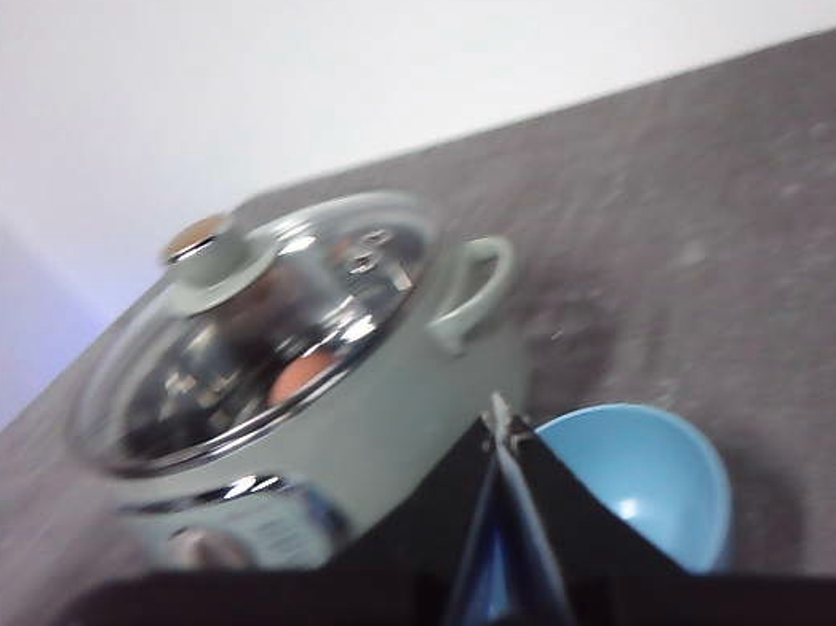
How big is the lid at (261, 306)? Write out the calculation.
Real span: about 22.9 cm
Edge pixels: (71, 428), (421, 204)
Apparent span = sqrt((421 - 71)^2 + (428 - 204)^2) = 416 px
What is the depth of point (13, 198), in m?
1.264
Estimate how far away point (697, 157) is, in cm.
60.9
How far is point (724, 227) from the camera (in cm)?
51.7
